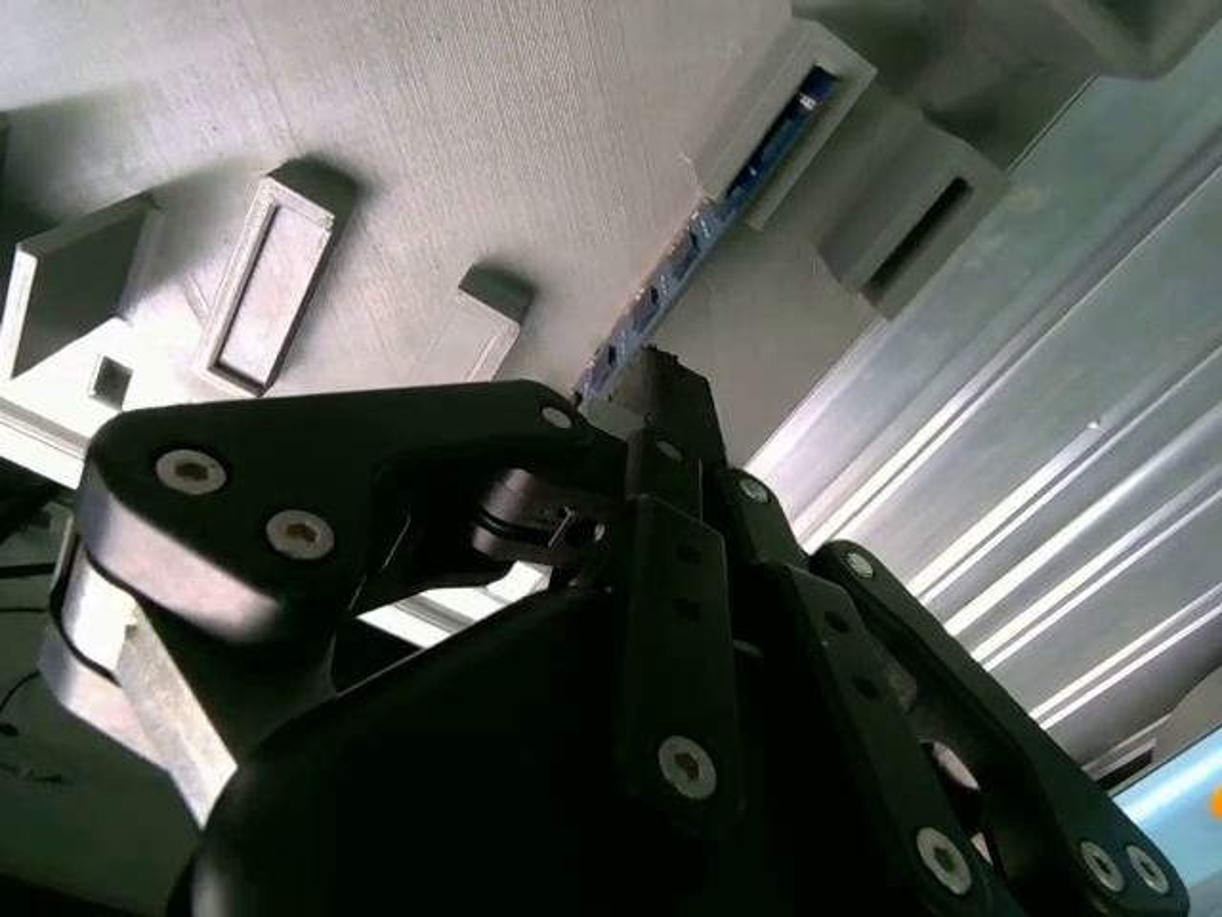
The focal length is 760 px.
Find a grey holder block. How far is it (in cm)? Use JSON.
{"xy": [302, 201], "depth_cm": 16.3}
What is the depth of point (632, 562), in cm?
9.1
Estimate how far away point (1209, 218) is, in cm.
17.5
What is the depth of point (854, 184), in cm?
16.8
